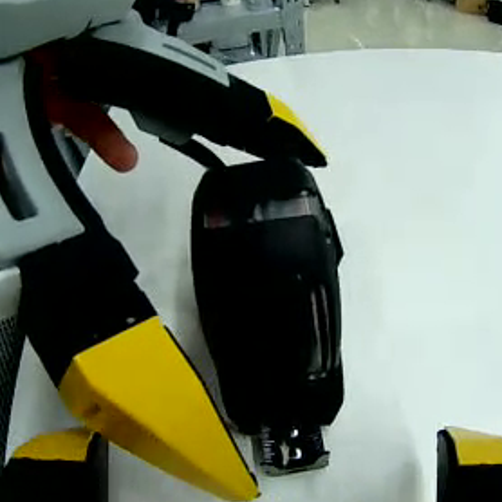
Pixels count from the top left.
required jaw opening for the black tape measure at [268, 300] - 1.7 inches.
